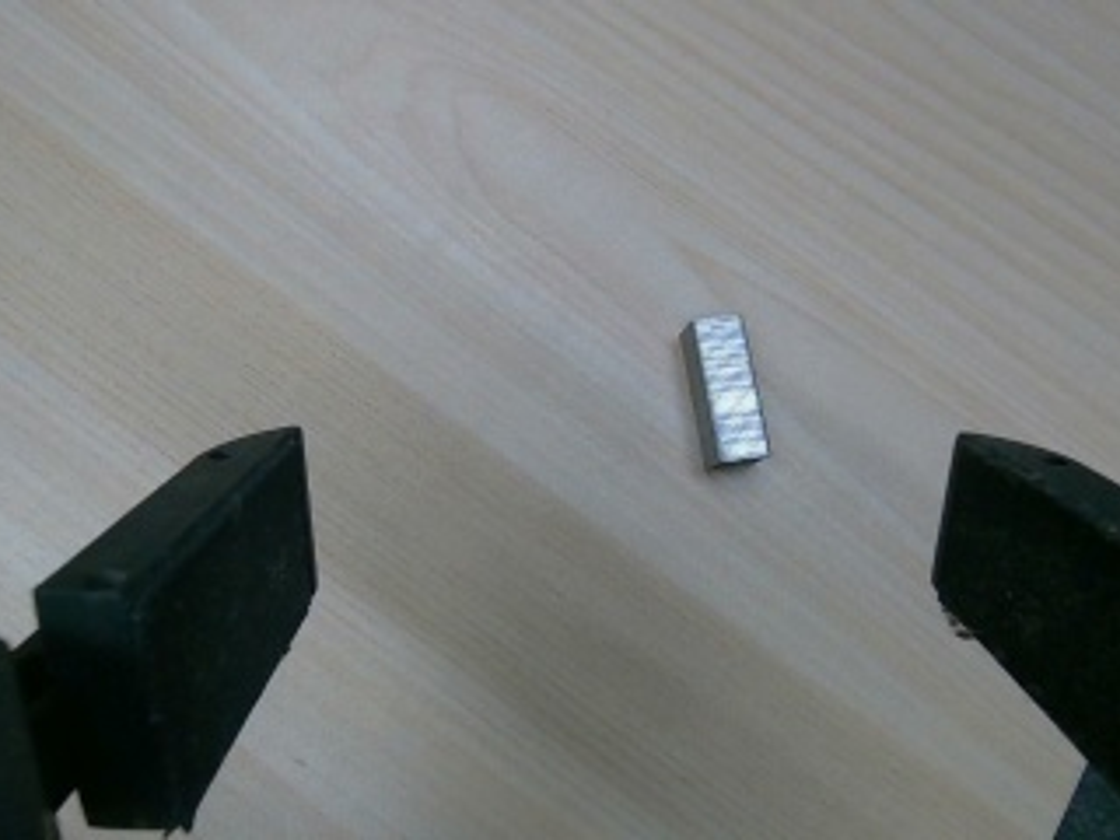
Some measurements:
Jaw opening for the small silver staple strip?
14 millimetres

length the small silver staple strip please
35 millimetres

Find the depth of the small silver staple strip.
174 millimetres

